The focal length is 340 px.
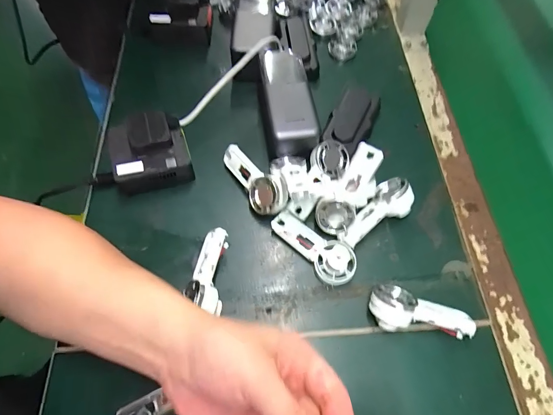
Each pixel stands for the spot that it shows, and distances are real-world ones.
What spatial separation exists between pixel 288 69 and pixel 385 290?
0.945 feet

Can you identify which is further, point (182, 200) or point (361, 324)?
point (182, 200)

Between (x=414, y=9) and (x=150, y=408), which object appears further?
(x=414, y=9)

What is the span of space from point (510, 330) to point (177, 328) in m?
0.306

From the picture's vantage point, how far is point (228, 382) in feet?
0.666

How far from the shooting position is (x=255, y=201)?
361 mm

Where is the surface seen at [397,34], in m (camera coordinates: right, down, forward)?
(0.183, -0.262, 0.513)

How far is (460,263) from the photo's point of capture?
35.0 cm

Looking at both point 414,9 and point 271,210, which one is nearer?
point 271,210

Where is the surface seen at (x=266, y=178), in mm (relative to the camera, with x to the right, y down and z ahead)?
(-11, -30, 354)

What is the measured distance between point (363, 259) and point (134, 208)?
24.9 centimetres

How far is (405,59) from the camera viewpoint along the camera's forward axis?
487 mm

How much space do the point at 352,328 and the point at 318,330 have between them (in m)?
0.032

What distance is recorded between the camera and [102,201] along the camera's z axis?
14.68 inches

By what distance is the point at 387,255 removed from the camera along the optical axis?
0.357 m

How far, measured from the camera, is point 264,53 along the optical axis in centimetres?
41.7

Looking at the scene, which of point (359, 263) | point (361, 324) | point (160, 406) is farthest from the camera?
point (359, 263)

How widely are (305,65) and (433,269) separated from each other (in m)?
0.296

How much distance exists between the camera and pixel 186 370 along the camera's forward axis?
218 millimetres

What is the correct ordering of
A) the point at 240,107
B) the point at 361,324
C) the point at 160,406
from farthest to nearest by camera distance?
the point at 240,107
the point at 361,324
the point at 160,406

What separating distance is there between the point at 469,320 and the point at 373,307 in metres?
0.090

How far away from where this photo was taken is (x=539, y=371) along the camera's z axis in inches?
11.98

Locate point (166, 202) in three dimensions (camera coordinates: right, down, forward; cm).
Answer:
(-12.0, -0.6, 37.6)
